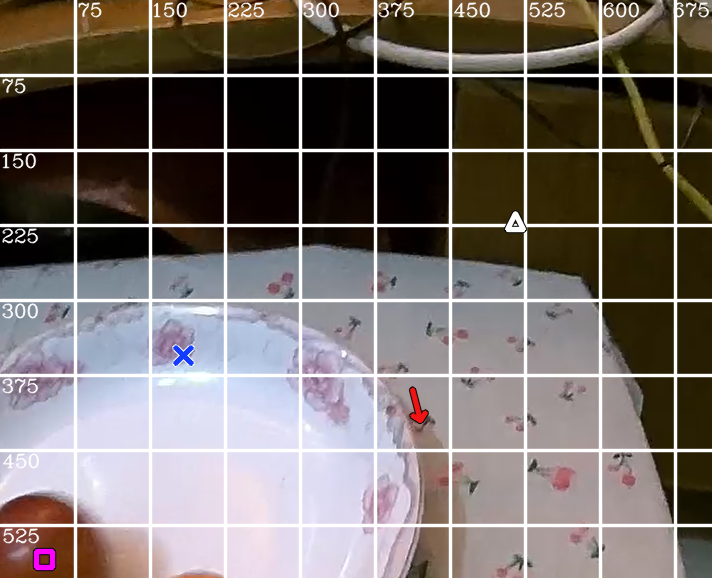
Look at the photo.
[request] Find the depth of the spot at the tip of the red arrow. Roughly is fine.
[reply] Around 11 inches.
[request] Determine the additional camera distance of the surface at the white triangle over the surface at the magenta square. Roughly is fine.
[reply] The gap is 7 inches.
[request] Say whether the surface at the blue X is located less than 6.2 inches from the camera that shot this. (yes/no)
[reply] No.
